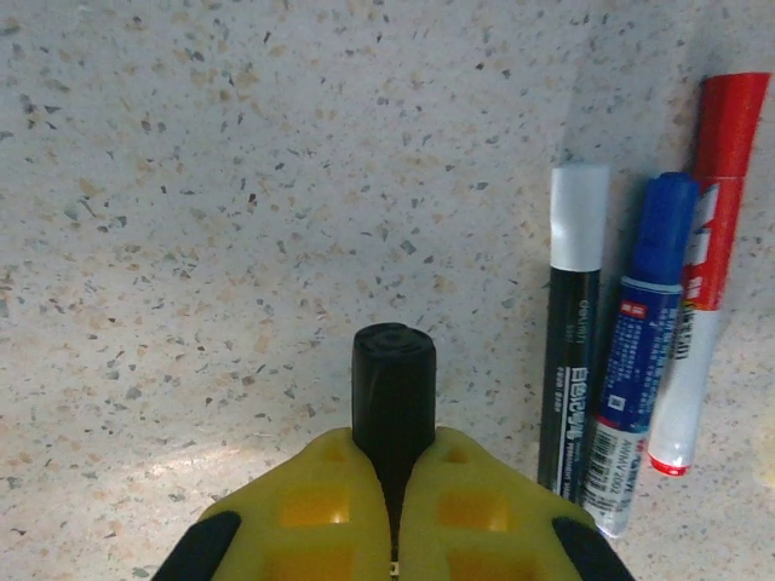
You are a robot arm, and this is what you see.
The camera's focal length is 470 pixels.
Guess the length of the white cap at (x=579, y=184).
about 3.0 centimeters
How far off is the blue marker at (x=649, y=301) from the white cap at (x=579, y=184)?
about 4.8 centimeters
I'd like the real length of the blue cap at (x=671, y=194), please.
about 3.4 centimeters
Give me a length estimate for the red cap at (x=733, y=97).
about 3.0 centimeters
